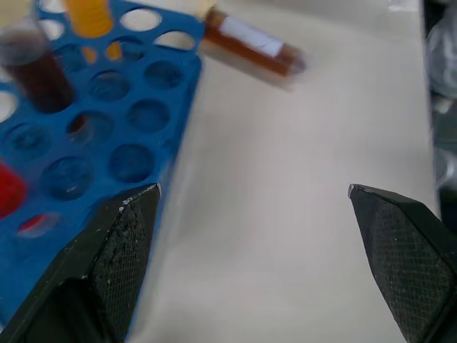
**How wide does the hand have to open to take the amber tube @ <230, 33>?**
about 2.8cm

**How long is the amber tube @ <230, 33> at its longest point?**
about 10.2cm

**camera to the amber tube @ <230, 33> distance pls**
about 25.7cm

